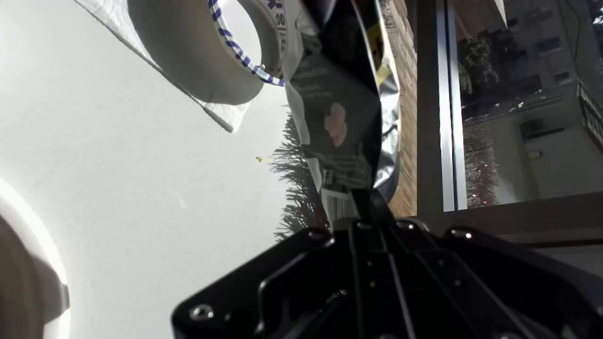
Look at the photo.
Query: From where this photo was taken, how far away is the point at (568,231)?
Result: 17.6 in
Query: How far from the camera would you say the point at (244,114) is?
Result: 13.9 in
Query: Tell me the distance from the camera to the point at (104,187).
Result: 9.5 in
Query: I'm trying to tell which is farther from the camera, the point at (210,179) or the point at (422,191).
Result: the point at (422,191)
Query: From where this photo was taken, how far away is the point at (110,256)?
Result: 9.3 in
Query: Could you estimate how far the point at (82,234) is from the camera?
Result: 8.9 in
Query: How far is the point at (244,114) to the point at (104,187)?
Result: 6.0 in
